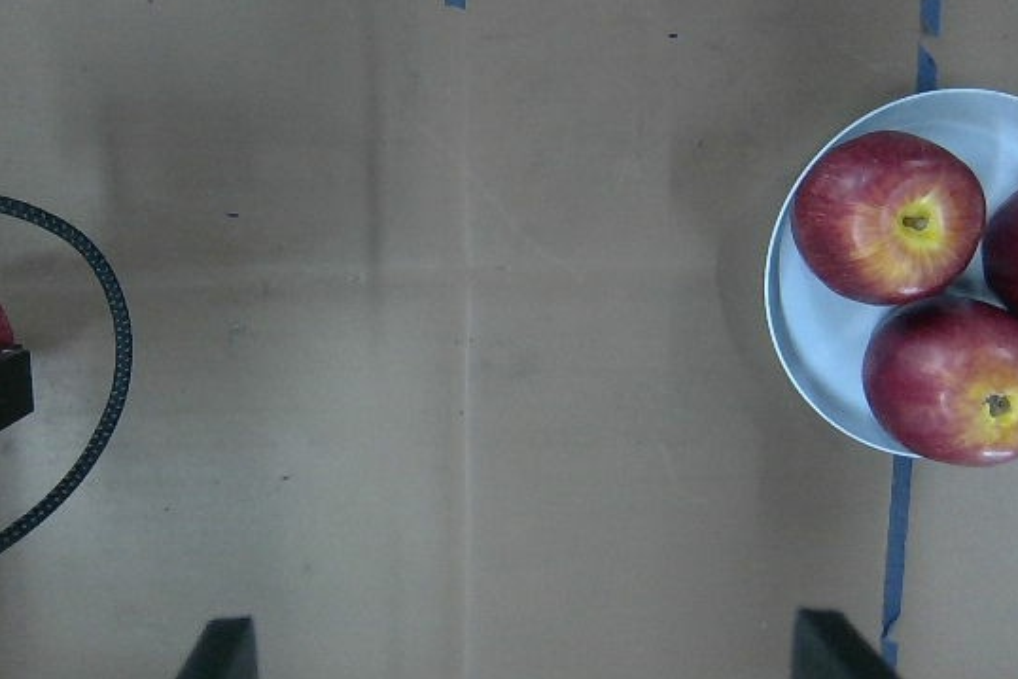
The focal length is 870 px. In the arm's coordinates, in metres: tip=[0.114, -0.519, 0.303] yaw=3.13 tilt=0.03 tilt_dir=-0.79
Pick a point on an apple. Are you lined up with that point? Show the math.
Apple: at (890, 208)
Going straight down, the gripper lands at: (490, 385)
Gap right in the picture ≈ 0.173 m
Gap up in the picture ≈ 0.085 m
Picture right, in the arm's axes = (cos(yaw), sin(yaw)) = (cos(3.13), sin(3.13)) = (-1.000, 0.012)
Picture up, in the arm's axes = (-sin(yaw), cos(yaw)) = (-0.012, -1.000)
Move = gap right × picture right + gap up × picture up = 0.173 × (-1.000, 0.012) + 0.085 × (-0.012, -1.000) = (-0.174, -0.083) m
New position = tip + move = (0.114, -0.519) + (-0.174, -0.083) = (-0.060, -0.602) m
Length of the move = √((-0.174)² + (-0.083)²) = 0.193 m
Lined up (within 0.02 m)? 0.193 ≥ 0.02, so no
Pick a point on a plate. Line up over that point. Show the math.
Plate: at (994, 129)
Going straight down, the gripper lands at: (490, 385)
Gap right in the picture ≈ 0.253 m
Gap up in the picture ≈ 0.126 m
Picture right, in the arm's axes = (cos(yaw), sin(yaw)) = (cos(3.13), sin(3.13)) = (-1.000, 0.012)
Picture up, in the arm's axes = (-sin(yaw), cos(yaw)) = (-0.012, -1.000)
Move = gap right × picture right + gap up × picture up = 0.253 × (-1.000, 0.012) + 0.126 × (-0.012, -1.000) = (-0.255, -0.123) m
New position = tip + move = (0.114, -0.519) + (-0.255, -0.123) = (-0.141, -0.642) m
Length of the move = √((-0.255)² + (-0.123)²) = 0.283 m
Lined up before the move (within 0.02 m)? 0.283 ≥ 0.02, so no
